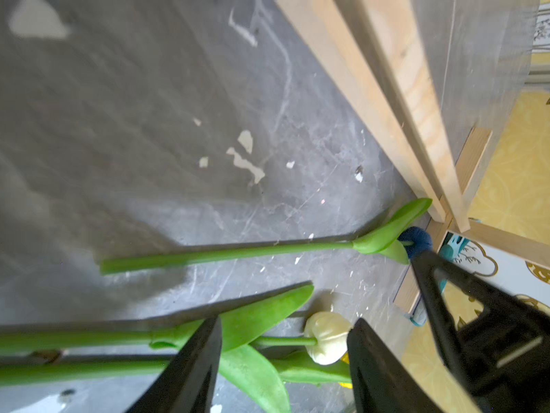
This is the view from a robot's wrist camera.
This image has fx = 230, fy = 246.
What depth does the camera see the spot at column 55, row 127 at, in cm?
6.5 centimeters

Where along the depth axis is the spot at column 199, row 193, counting from the camera, in cm?
9.8 centimeters

What depth does the camera see the spot at column 527, row 361 at, in cm?
11.5 centimeters

does the spot at column 81, row 179 exceed 4 centimeters in distance from the camera
(Y/N)
Y

Distance from camera to the spot at column 218, row 329: does it exceed 13 centimeters? (Y/N)
N

Judging by depth only, is the spot at column 460, row 75 nearer to the viewer than the spot at column 55, row 371? (Y/N)
N

